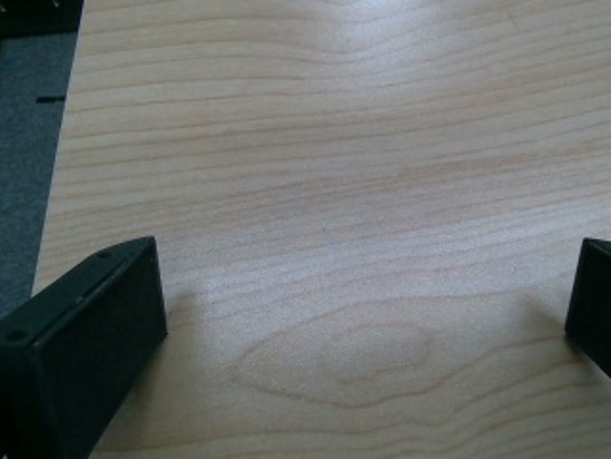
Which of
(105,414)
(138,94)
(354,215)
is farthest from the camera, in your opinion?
(138,94)

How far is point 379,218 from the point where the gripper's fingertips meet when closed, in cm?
1.1

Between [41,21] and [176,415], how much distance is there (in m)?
1.25

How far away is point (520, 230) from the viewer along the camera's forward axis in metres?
0.11

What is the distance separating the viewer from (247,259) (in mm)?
111

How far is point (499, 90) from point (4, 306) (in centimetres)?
87.4

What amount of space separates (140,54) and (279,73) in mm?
49

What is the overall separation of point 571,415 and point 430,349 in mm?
34

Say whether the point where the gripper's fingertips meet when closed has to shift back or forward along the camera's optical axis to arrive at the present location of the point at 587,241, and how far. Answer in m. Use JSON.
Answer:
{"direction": "back", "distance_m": 0.034}

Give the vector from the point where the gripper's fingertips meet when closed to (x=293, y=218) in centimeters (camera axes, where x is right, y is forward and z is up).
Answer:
(-1.9, 0.3, 1.0)

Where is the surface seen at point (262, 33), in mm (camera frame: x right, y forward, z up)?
(-15, 147, 69)

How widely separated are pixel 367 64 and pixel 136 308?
0.11 m

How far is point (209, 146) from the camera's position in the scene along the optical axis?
0.13 meters

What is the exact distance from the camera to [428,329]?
10.1cm

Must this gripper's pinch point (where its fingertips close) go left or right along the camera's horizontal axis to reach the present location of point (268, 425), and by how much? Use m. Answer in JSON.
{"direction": "left", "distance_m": 0.024}

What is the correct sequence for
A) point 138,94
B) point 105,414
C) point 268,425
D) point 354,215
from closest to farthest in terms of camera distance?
1. point 105,414
2. point 268,425
3. point 354,215
4. point 138,94

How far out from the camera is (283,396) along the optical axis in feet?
0.32

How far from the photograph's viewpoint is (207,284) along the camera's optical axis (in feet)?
0.36

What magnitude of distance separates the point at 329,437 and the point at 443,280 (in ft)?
0.15

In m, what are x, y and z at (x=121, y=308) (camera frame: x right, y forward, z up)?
(-0.031, 0.072, -0.014)

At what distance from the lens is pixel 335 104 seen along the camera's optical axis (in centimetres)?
13.2

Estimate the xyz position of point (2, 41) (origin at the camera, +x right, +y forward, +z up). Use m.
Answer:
(-0.728, 1.036, 0.454)

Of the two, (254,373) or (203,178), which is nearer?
(254,373)

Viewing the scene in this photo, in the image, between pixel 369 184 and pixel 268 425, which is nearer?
pixel 268 425

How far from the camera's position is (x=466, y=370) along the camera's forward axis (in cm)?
9.6

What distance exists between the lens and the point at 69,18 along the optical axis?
104.4 centimetres

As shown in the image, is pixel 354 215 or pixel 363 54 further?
pixel 363 54
